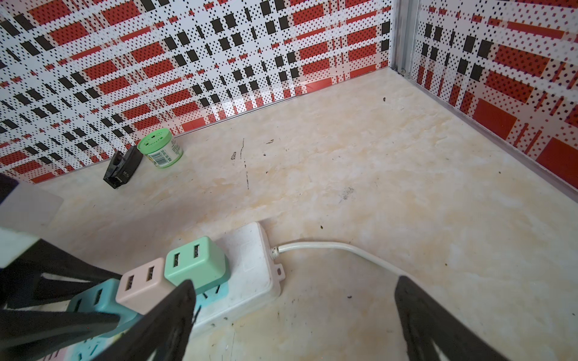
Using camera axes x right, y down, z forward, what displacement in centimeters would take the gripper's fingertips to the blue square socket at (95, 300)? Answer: (-16.5, 4.7, 7.5)
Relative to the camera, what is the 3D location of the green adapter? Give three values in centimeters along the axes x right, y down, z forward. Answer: (-8.1, 6.9, 17.1)
